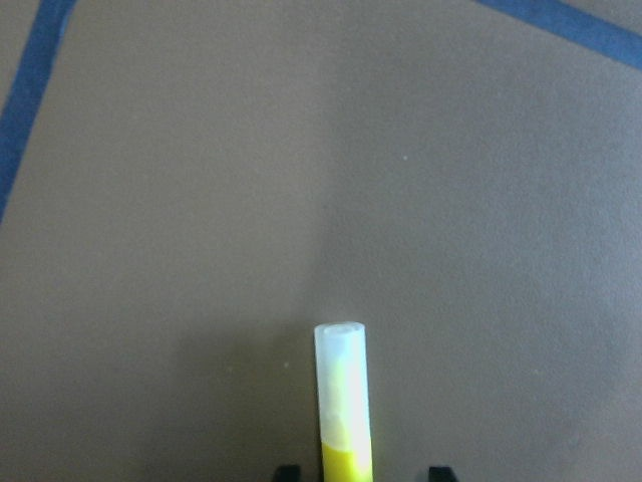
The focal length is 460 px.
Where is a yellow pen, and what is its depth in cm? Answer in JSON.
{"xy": [343, 397], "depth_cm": 14.3}
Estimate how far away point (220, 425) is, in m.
0.149
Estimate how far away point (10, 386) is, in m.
0.145
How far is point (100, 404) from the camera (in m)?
0.147
